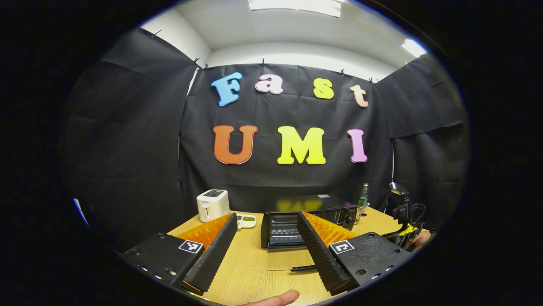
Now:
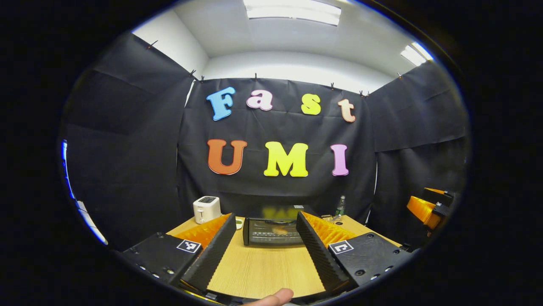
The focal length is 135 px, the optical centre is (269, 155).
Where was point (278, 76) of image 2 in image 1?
[286, 62]
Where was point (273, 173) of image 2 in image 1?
[288, 160]
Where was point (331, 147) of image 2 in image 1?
[348, 132]
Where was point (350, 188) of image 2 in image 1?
[369, 176]
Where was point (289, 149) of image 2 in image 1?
[304, 134]
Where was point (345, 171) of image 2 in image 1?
[364, 158]
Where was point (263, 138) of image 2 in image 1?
[275, 122]
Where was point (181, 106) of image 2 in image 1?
[184, 94]
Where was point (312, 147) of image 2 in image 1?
[328, 132]
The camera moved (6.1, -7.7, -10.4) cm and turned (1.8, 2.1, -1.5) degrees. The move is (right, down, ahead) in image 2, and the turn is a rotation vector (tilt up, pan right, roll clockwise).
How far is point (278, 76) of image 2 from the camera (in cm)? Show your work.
Same point in image 1: (286, 62)
Lens distortion: too large to triangulate
Estimated depth ≈ 119.2 cm
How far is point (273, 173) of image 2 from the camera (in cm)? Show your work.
Same point in image 1: (288, 160)
Lens distortion: small
Corrected for the turn = (288, 160) rotated by (-1.8, -2.1, 1.5) degrees = (283, 165)
Disparity in x = 283 - 273 = 10 px
Pixels from centre = 283 - 269 = 14 px
Depth = (focal length · move right - pixels from centre · move ahead) / disparity = (135 · 6.1 - 14 · (-10.4)) / 10 = (823.5 - (-145.6)) / 10 = 969.1 / 10 = 96.9 cm
